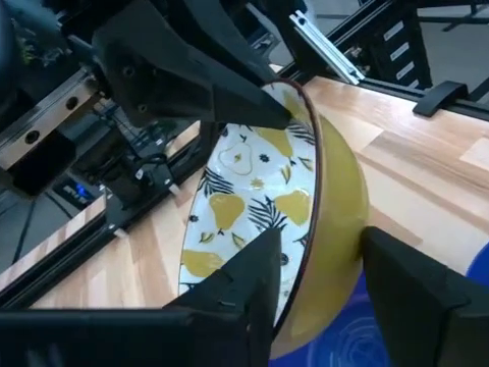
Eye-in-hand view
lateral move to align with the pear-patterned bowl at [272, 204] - left 2.3cm
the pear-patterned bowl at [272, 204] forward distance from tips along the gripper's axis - 7.1cm
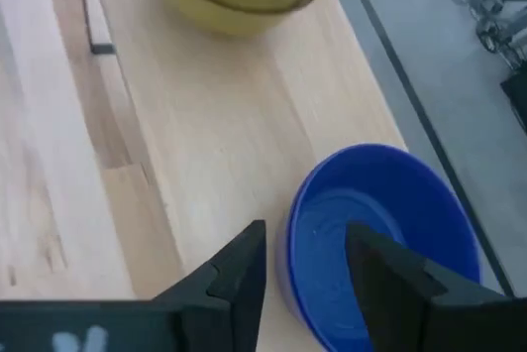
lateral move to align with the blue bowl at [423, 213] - right 8.4cm
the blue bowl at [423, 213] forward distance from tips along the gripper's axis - 8.9cm
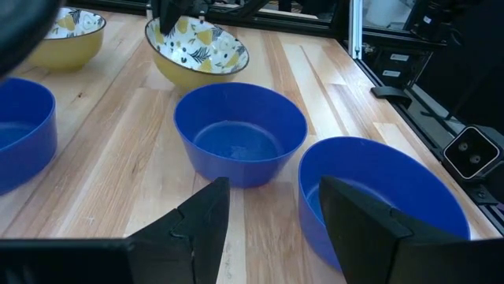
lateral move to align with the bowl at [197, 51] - left 8.9cm
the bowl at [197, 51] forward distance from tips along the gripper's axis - 27.3cm
